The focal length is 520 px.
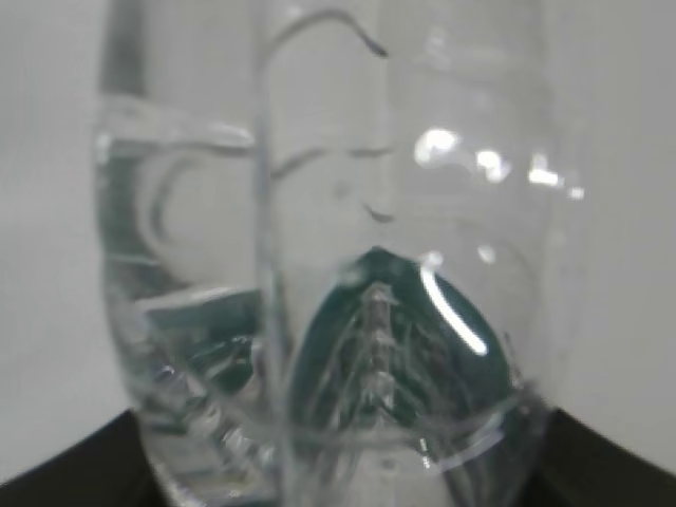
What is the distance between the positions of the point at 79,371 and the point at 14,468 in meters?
0.051

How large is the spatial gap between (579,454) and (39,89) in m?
0.253

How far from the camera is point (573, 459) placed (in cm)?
6.8

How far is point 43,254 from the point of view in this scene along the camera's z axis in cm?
23.9

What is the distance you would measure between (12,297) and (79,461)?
190 mm

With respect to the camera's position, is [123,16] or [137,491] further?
[123,16]

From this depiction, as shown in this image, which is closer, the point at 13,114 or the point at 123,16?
the point at 13,114

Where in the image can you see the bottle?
(349, 265)

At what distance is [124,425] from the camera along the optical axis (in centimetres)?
7.8

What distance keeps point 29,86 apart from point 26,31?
23mm

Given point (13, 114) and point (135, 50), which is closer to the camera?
point (13, 114)

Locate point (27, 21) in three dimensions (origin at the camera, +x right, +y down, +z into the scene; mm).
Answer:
(-135, -92, 226)

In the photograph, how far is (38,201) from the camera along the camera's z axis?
0.236m

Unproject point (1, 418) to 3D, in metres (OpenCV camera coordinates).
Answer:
(-0.146, 0.079, 0.224)

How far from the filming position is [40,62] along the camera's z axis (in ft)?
0.767

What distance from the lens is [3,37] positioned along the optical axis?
8.47 inches

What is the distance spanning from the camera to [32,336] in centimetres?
23.8

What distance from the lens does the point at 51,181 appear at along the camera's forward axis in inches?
9.57
